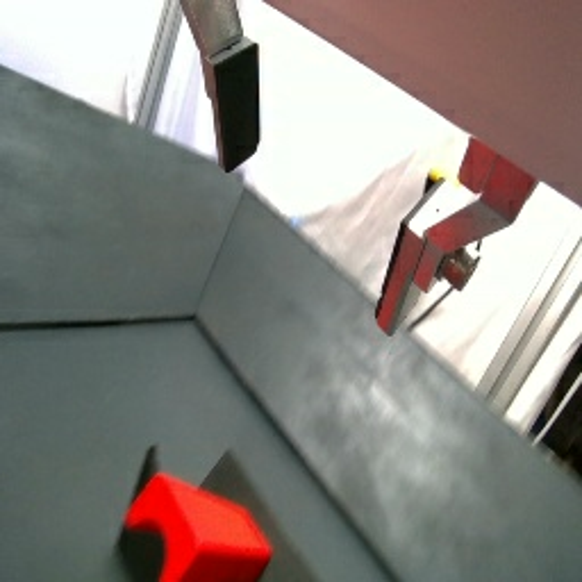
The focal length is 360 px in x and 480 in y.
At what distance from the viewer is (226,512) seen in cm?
25.0

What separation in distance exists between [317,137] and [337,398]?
38.7 centimetres

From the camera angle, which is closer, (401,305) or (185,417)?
(401,305)

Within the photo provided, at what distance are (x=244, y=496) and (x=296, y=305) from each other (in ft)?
0.845

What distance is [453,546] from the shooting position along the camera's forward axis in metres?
0.379

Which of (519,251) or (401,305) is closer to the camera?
(401,305)

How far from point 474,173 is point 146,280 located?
45.2 cm

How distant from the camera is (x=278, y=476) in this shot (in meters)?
0.403

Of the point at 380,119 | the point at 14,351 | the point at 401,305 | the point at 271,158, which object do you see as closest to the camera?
the point at 401,305

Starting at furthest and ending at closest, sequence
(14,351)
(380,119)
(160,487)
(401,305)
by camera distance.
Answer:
(380,119)
(14,351)
(160,487)
(401,305)

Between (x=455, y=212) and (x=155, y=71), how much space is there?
98.9cm

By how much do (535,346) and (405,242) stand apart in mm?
473

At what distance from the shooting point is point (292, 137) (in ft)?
2.304

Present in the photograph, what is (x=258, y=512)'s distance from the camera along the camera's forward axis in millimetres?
310

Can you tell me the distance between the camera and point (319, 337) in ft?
1.670

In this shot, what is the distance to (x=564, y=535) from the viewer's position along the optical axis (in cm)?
37.7

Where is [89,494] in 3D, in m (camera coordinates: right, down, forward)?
(-0.155, 0.120, 0.281)

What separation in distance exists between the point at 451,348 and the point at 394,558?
0.276 m

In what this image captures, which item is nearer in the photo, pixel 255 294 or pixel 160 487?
pixel 160 487

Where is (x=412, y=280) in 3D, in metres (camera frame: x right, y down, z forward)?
(0.042, -0.003, 0.117)

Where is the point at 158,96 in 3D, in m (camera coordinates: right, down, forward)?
(-0.334, -0.390, 0.935)

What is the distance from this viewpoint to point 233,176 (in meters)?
0.650

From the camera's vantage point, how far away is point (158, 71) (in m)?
0.912
